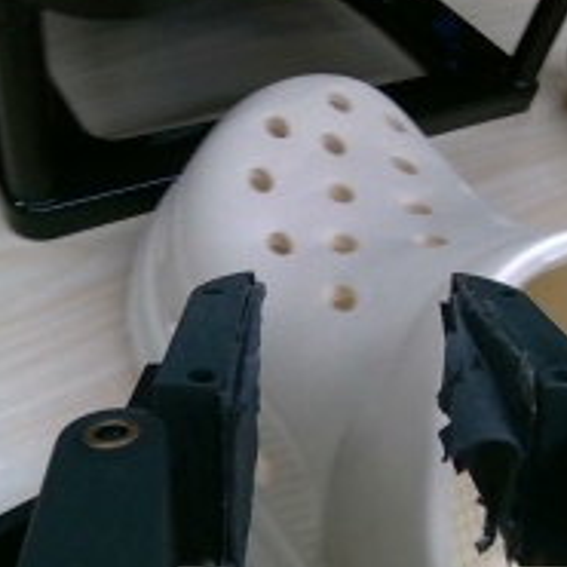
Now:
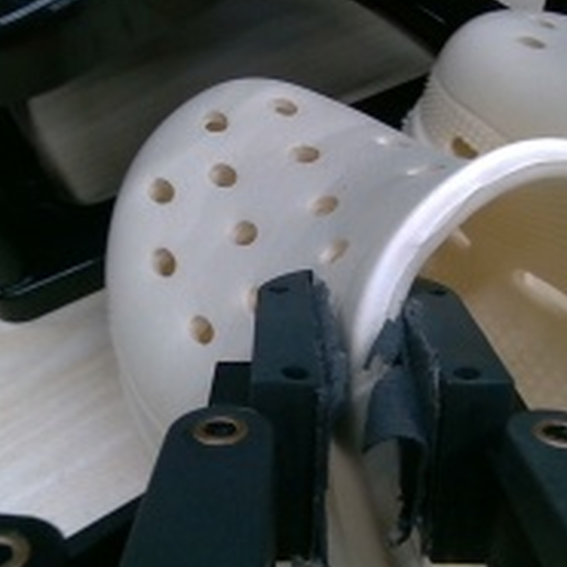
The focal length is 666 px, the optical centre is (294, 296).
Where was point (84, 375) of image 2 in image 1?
[104, 295]
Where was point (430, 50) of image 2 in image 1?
[415, 59]
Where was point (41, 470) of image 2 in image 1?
[66, 375]
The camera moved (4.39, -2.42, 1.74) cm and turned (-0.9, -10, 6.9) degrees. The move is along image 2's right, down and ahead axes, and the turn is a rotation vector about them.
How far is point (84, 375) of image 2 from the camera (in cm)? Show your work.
In image 1: (104, 295)
Lens distortion: small
With the camera's turn undone = (104, 295) rotated by (0.9, 10, -6.9) degrees = (225, 300)
Parallax in x = 225 − 84 = 141 px
Pixels from centre = 225 − 294 = -69 px
Depth = (focal length × move right − pixels from centre × move ahead) / parallax = (666 × 4.39 − (-69) × 1.74) / 141 = (2923.74 − (-120.06)) / 141 = 3043.8 / 141 = 21.6 cm
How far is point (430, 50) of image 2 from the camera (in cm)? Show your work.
In image 1: (415, 59)
Lens distortion: small
With the camera's turn undone = (415, 59) rotated by (0.9, 10, -6.9) degrees = (509, 15)
Parallax in x = 509 − 430 = 79 px
Pixels from centre = 509 − 294 = 215 px
Depth = (focal length × move right − pixels from centre × move ahead) / parallax = (666 × 4.39 − 215 × 1.74) / 79 = (2923.74 − 374.1) / 79 = 2549.64 / 79 = 32.3 cm
